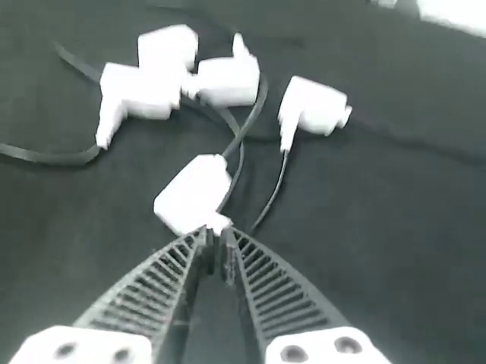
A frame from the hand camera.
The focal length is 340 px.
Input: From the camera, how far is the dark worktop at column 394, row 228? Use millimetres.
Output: I'd estimate 251 mm.
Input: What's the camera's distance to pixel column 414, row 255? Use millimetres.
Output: Looks like 243 mm.
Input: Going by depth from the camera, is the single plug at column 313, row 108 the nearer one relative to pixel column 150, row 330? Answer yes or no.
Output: no
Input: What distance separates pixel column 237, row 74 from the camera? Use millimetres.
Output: Its depth is about 277 mm.
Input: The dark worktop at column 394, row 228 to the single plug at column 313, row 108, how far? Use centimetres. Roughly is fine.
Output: Approximately 11 cm.
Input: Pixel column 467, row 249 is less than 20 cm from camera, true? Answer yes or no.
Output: no
